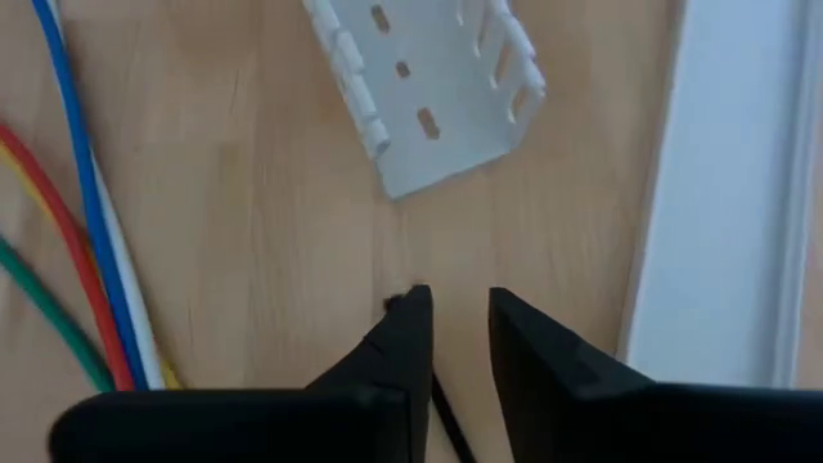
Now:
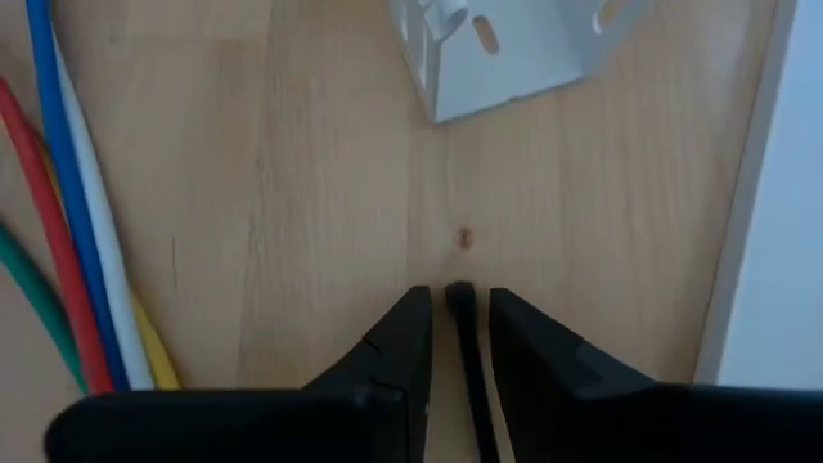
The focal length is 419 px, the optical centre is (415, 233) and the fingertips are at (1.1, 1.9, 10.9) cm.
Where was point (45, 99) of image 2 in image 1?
[88, 208]
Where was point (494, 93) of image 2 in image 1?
[435, 171]
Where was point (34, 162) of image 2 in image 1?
[79, 252]
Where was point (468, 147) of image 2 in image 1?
[418, 216]
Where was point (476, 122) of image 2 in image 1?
[424, 195]
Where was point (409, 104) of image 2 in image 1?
[371, 182]
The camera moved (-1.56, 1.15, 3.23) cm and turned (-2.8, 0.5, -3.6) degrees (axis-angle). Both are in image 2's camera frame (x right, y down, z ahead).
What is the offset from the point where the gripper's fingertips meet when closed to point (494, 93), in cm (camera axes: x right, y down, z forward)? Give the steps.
Match in image 1: (435, 171)
Lens distortion: small
Without the rotation = (435, 171) rotated by (2.8, -0.5, 3.6) degrees = (436, 151)
Shift in x = 436 - 494 = -58 px
Pixels from centre = 436 - 415 = 21 px
Depth = (focal length * move right - pixels from centre * move ahead) / shift = (419 * (-1.56) - 21 * 3.23) / (-58) = (-653.64 - 67.83) / (-58) = -721.47 / (-58) = 12.4 cm
Right of the camera = (x - centre x) * depth / focal length = (494 - 415) * 12.4 / 419 = 2.3 cm
Down from the camera = (y - centre y) * depth / focal length = (93 - 233) * 12.4 / 419 = -4.1 cm
Offset = (right, down, depth) - fingertips = (2.3, -4.1, 12.4) - (1.1, 1.9, 10.9) = (1.2, -6.0, 1.5) cm
Between the fingers? no
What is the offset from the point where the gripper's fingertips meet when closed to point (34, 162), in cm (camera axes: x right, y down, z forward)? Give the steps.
Match in image 1: (79, 252)
Lens distortion: small
Without the rotation = (79, 252) rotated by (2.8, -0.5, 3.6) degrees = (73, 210)
Shift in y = 210 - 162 = 48 px
Pixels from centre = 210 - 233 = -23 px
Depth = (focal length * move down - pixels from centre * move ahead) / shift = (419 * 1.15 - (-23) * 3.23) / 48 = (481.85 - (-74.29)) / 48 = 556.14 / 48 = 11.6 cm
Right of the camera ≈ -10.8 cm
Down from the camera ≈ -2.0 cm
Offset = (right, down, depth) - fingertips = (-10.8, -2.0, 11.6) - (1.1, 1.9, 10.9) = (-11.9, -3.9, 0.7) cm
Between the fingers? no
